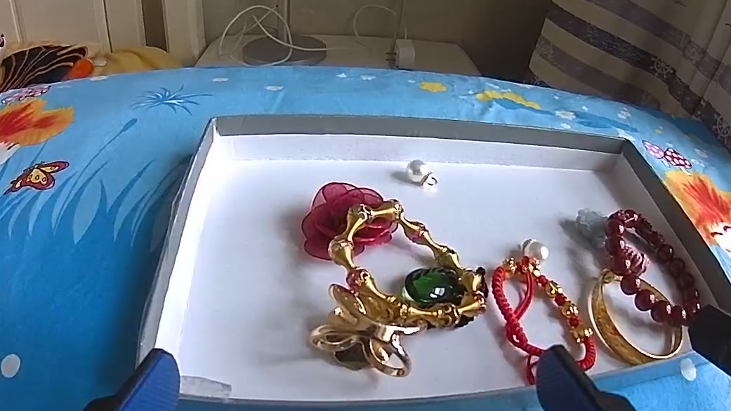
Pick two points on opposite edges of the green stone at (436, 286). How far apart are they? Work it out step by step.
Actual size ≈ 2.6 cm
Endpoints: (403, 291), (460, 283)
Size in the image = √((460 - 403)² + (291 - 283)²) = 58 px
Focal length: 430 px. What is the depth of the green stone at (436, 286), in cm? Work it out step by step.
Depth = focal length × actual size / size in the image = 430 × 2.6 / 58 = 19.3 cm
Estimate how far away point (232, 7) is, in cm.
75.7
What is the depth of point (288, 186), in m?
0.246
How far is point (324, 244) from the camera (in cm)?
20.7
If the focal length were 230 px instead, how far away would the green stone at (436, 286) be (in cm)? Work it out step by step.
Depth = focal length × actual size / size in the image = 230 × 2.6 / 58 = 10.3 cm
